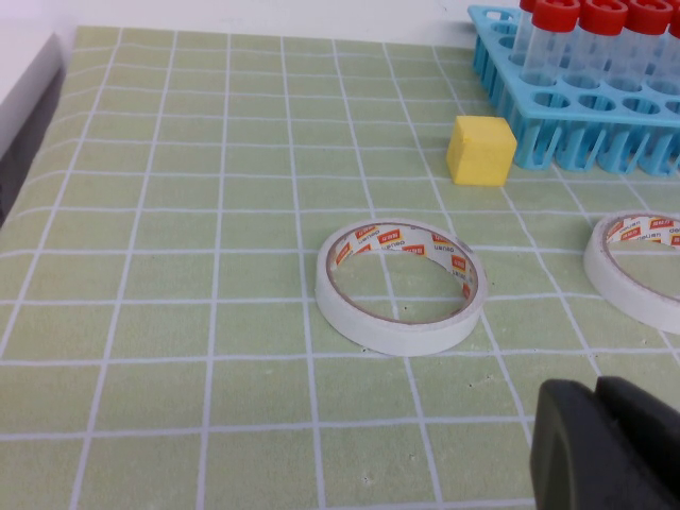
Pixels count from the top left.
<question>For an arm entering from the right edge of the camera's view, which of the yellow block at (482, 146) or the cap at (602, 16) is first in line?</question>
<answer>the cap</answer>
<question>If the wrist camera were rolled a full turn about its viewing axis before the shot, which side of the yellow block at (482, 146) would the cap at (602, 16) appear on, right or left?</question>
<answer>right</answer>
